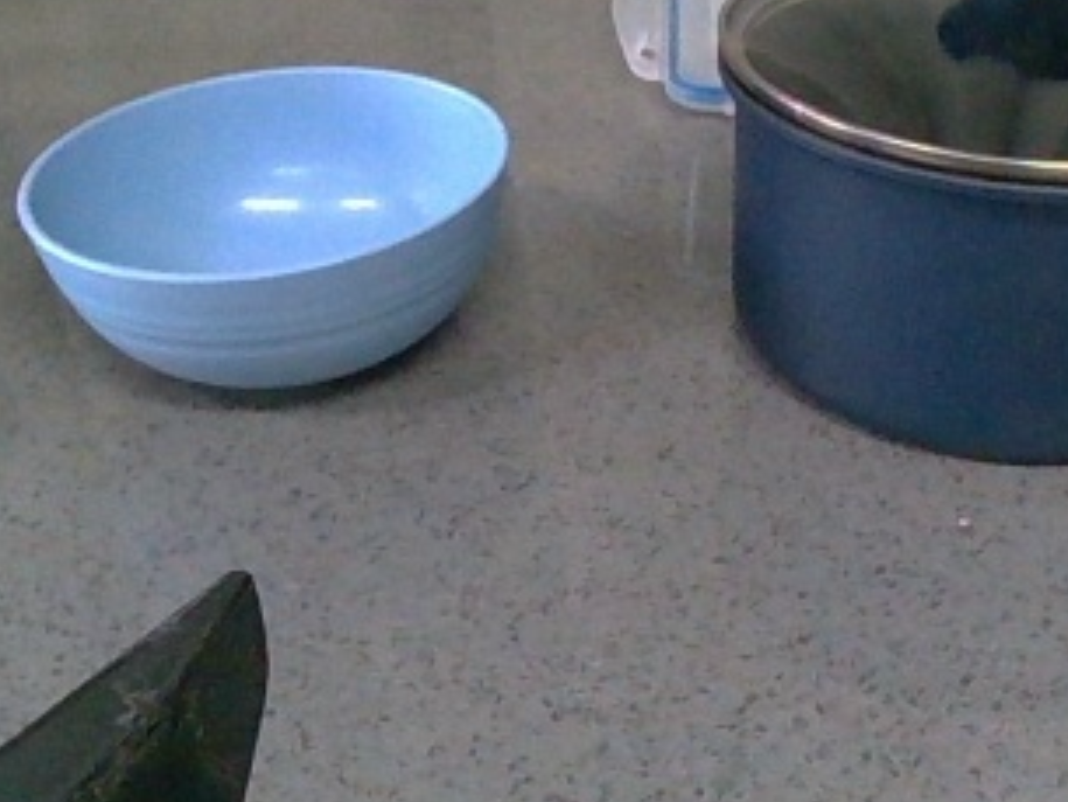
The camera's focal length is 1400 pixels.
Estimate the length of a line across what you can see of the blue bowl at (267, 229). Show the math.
True span ≈ 12.4 cm
Opposite edges: (26, 227), (495, 227)
Span in the image = 495 - 26 = 469 px
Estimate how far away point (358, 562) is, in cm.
33.6
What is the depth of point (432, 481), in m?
0.362
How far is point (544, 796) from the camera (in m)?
0.276
